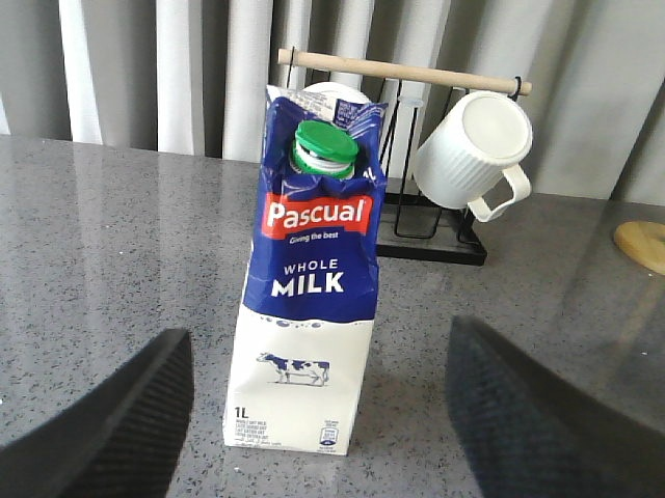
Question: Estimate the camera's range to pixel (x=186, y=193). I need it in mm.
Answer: approximately 575 mm

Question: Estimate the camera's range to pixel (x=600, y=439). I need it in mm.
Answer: approximately 69 mm

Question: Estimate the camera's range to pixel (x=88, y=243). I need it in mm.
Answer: approximately 467 mm

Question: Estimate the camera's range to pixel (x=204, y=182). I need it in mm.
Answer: approximately 607 mm

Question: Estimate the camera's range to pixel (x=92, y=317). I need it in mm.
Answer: approximately 384 mm

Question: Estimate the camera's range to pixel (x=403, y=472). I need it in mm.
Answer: approximately 307 mm

